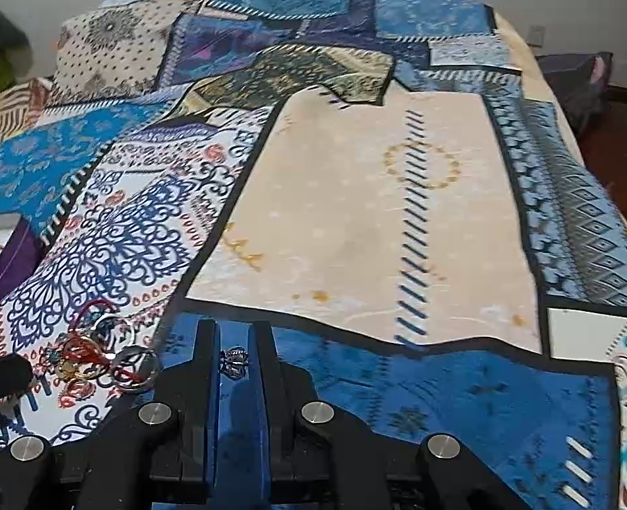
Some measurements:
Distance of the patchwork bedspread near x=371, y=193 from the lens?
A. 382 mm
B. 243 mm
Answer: B
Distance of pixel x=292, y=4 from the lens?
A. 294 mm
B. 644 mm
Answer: B
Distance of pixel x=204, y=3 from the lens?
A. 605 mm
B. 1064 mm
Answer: A
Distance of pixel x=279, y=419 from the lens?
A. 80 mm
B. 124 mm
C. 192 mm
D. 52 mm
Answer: A
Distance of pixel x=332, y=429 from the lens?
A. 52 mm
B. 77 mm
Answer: B
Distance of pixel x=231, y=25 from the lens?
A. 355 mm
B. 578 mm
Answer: B
